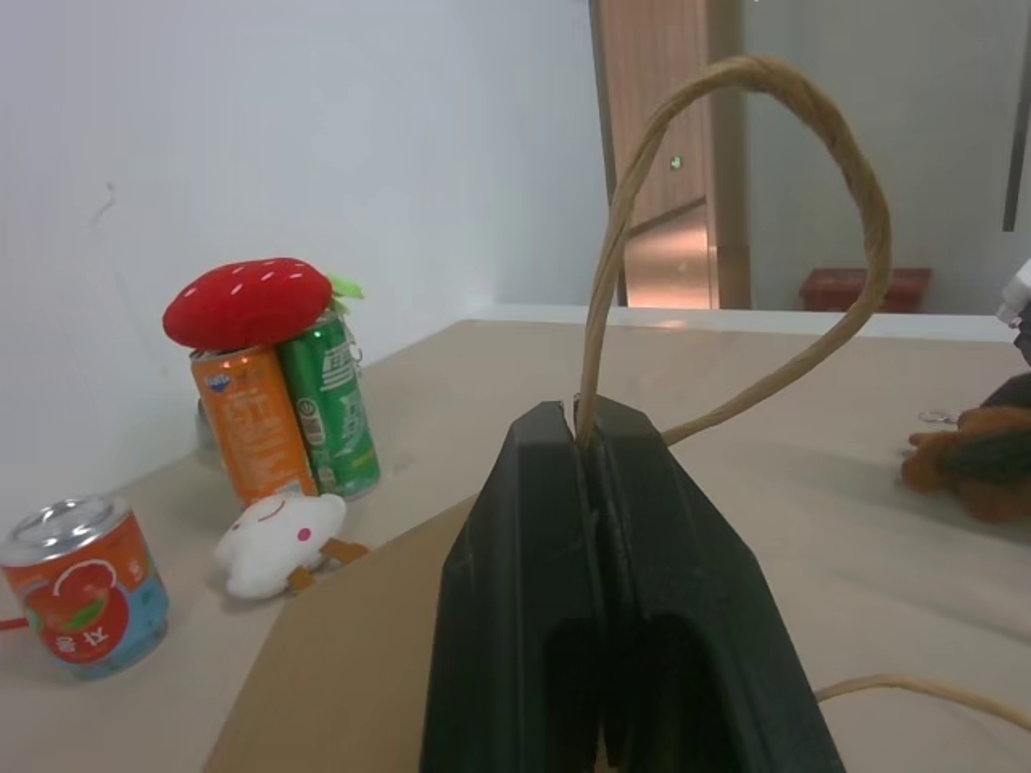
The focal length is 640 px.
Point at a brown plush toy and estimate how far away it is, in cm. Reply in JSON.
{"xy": [978, 462], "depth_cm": 35.5}
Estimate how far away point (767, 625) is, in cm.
6.1
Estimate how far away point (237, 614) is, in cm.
38.5
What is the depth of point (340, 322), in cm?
48.3
